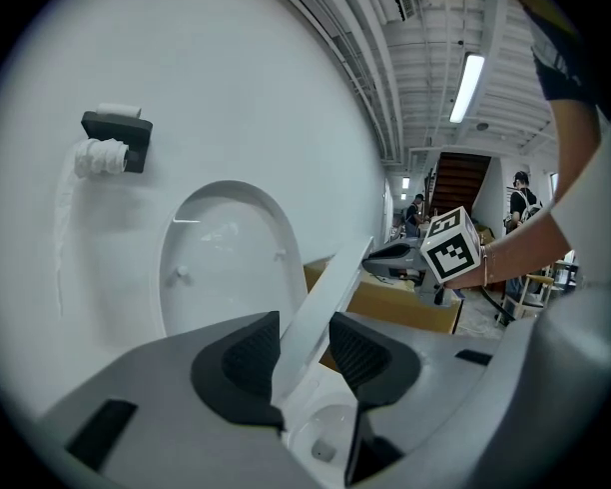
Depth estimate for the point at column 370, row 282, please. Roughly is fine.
The camera is 66 cm from the point at column 370, row 282.
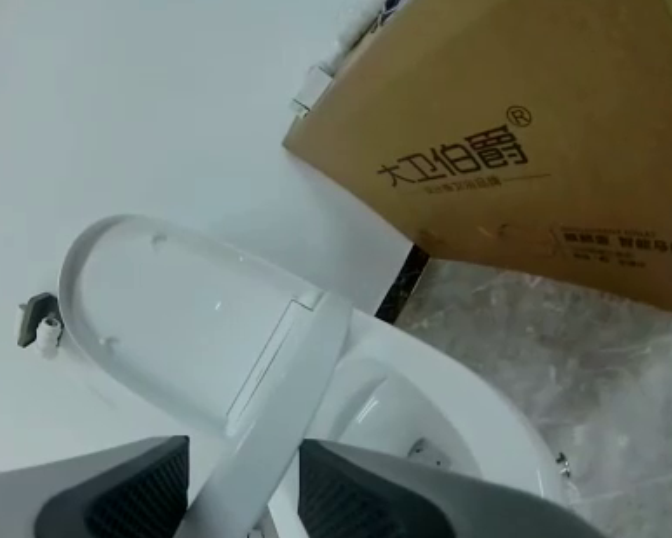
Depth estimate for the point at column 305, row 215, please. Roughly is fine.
The camera is 81 cm from the point at column 305, row 215.
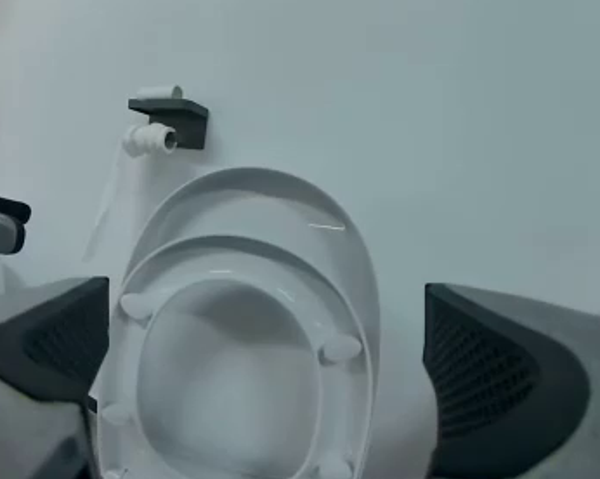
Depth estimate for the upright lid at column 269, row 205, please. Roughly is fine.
The camera is 36 cm from the upright lid at column 269, row 205.
